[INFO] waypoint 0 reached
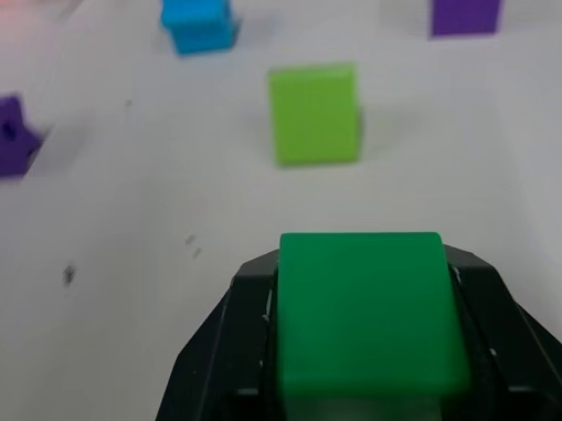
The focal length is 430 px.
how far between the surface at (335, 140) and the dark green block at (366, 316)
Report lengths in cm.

Approximately 9.0 cm

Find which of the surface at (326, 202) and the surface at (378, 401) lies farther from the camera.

The surface at (326, 202)

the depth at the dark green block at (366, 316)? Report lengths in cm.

Approximately 6.7 cm

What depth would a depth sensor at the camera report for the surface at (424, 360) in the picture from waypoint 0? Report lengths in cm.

Approximately 6.2 cm

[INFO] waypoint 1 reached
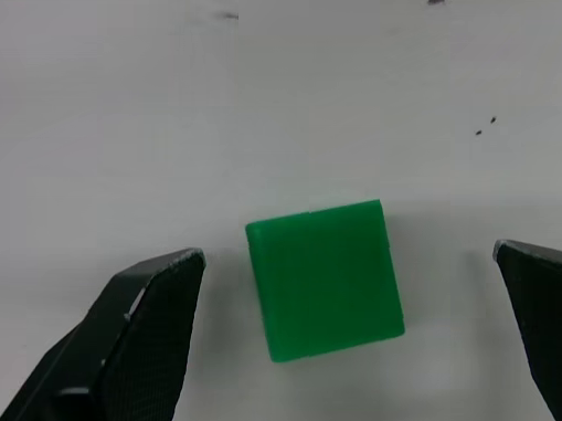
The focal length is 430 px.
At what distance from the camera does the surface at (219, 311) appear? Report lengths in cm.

Approximately 10.2 cm

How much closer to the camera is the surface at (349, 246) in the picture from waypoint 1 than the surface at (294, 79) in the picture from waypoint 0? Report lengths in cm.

5.3 cm

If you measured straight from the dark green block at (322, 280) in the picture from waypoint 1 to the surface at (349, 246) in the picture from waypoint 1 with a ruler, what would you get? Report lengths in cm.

Approximately 0.9 cm

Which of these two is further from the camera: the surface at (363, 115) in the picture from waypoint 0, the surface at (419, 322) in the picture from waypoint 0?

The surface at (363, 115) in the picture from waypoint 0

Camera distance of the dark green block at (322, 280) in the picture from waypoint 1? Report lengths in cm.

Approximately 8.8 cm

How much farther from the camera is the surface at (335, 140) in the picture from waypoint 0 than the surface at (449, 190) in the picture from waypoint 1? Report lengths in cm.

3.4 cm

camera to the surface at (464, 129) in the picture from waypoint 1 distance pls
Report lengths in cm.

Approximately 11.8 cm

